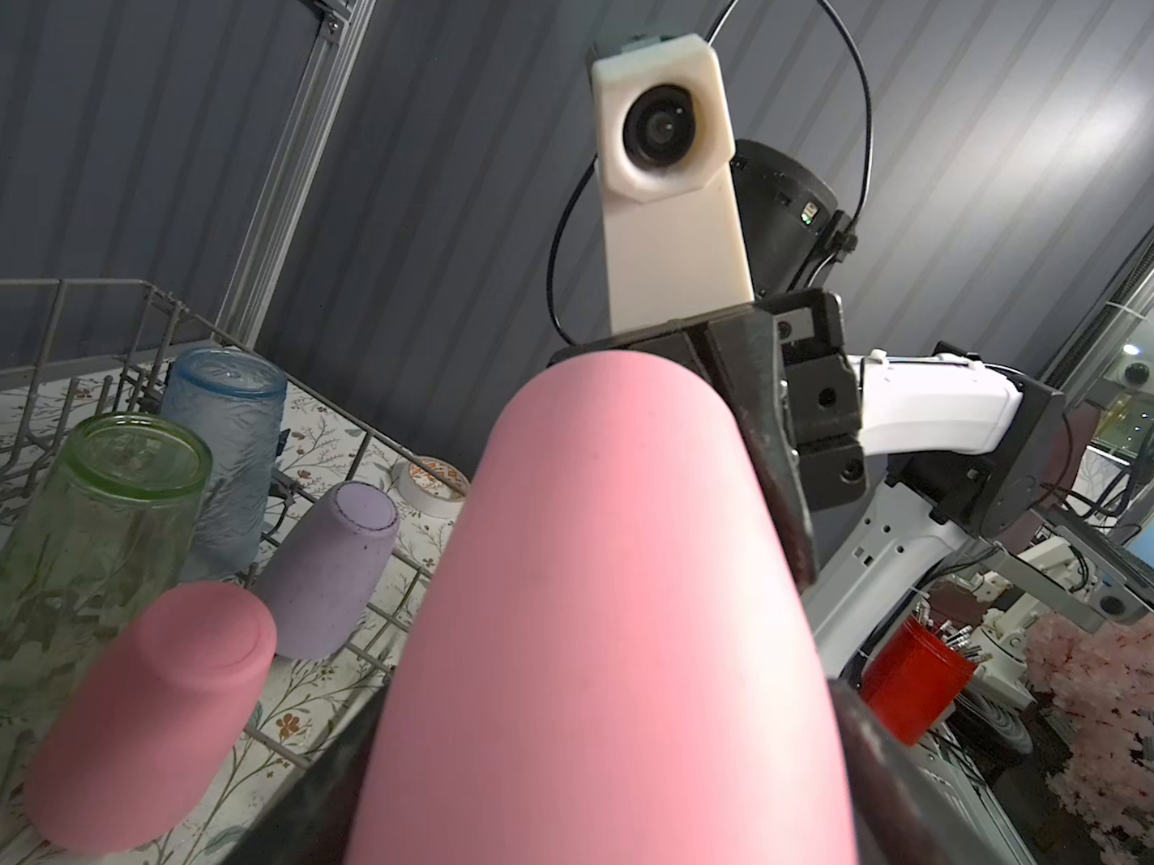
> Would the lilac tumbler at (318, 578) lead if the lilac tumbler and the pink cup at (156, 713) got reeled in toward the camera together?
No.
> To keep a napkin apart from the lilac tumbler, which side of the photo, right or left, should it be placed on?
Right.
> If a ripple spread out evenly in all directions from the camera, which object would it pass second, the lilac tumbler or the pink cup?
The lilac tumbler.
